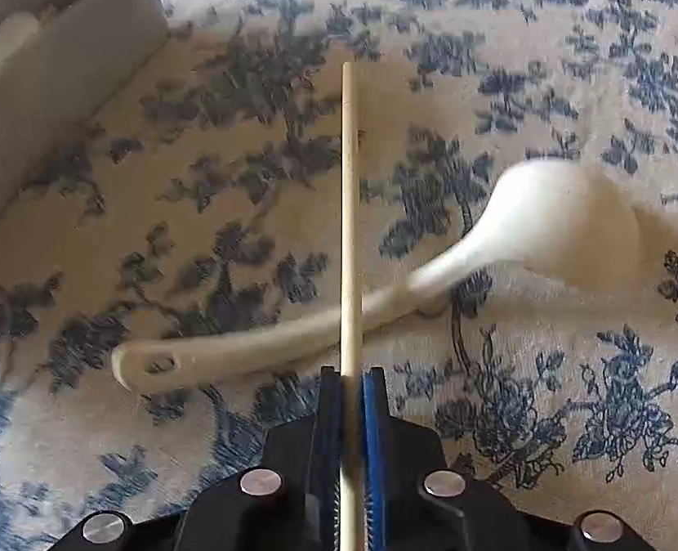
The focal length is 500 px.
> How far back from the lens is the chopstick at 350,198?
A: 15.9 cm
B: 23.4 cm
A
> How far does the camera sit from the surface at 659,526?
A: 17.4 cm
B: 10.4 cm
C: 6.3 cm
B
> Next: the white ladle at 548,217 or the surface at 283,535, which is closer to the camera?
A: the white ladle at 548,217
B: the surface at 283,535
B
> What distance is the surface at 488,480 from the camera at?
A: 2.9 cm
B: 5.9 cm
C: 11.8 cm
C
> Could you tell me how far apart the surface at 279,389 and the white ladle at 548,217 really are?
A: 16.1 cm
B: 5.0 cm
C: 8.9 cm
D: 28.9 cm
C
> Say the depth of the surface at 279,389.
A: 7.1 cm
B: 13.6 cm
B
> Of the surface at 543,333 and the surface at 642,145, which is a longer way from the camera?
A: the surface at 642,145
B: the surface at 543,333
A
